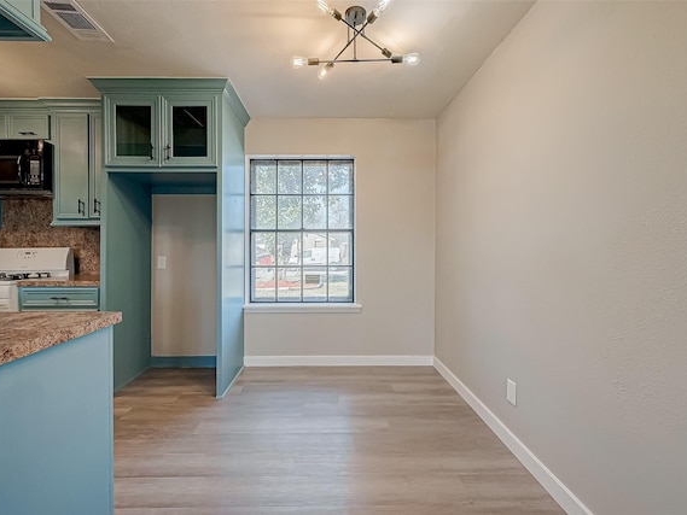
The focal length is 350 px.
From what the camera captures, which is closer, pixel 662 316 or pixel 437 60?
pixel 662 316

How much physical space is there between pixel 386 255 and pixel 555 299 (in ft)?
6.57

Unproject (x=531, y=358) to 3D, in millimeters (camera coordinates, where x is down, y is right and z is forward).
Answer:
(543, 1005, 1881)

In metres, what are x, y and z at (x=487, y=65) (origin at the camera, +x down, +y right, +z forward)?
(-1.32, 0.99, 2.42)

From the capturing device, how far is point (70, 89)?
2831 mm

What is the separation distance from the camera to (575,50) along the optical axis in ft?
5.11

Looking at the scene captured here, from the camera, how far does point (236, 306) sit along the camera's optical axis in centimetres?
325

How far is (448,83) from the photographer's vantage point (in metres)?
2.80

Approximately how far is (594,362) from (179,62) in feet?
9.93

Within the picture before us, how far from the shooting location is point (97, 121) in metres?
2.96

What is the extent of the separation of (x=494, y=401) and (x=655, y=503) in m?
1.14

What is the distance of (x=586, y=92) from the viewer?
1.49 meters

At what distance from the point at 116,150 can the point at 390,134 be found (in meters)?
2.47

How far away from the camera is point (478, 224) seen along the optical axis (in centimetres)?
256

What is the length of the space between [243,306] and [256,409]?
1187 millimetres

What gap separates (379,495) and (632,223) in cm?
159

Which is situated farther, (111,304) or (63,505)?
(111,304)

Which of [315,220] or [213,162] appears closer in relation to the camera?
[213,162]

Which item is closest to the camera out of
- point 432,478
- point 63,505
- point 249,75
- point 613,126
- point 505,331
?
point 63,505

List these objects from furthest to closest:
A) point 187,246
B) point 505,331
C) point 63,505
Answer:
point 187,246 > point 505,331 > point 63,505

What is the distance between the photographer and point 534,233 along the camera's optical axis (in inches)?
73.3

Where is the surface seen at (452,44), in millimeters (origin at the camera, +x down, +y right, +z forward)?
(-1372, 695, 2249)

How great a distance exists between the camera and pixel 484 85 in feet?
8.07
